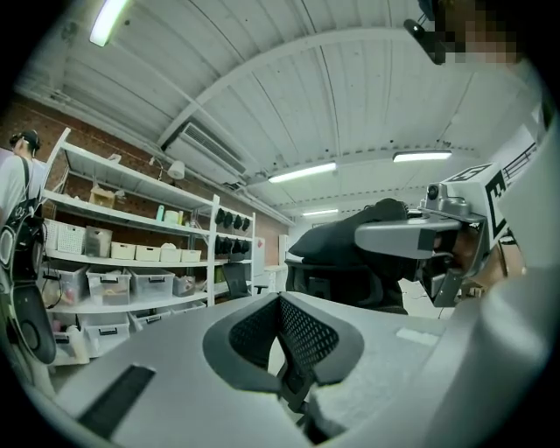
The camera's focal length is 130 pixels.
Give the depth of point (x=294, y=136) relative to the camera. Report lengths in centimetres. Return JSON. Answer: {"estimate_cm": 185.9}
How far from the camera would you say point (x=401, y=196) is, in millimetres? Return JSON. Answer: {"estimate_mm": 3257}
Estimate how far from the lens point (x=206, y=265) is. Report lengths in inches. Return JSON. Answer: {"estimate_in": 63.3}
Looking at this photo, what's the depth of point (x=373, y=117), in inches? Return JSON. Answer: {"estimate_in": 52.1}
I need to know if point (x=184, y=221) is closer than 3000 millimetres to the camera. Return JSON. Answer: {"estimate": true}
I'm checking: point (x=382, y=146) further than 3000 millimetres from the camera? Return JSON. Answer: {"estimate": false}
